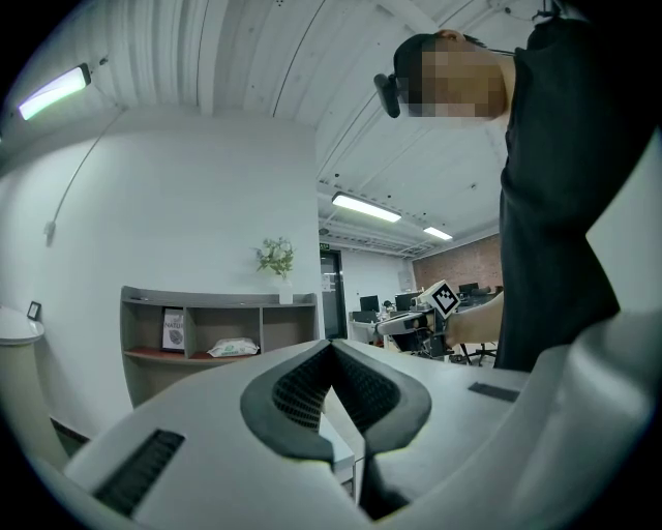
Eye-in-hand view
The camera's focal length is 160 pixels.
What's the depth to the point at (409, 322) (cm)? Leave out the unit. 29.9
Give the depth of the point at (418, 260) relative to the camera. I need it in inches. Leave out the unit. 207.5
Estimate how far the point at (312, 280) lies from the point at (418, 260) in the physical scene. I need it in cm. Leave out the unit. 550.4
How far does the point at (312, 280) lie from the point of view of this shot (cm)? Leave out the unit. 89.1
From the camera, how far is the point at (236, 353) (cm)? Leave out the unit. 53.2
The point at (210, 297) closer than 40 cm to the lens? No
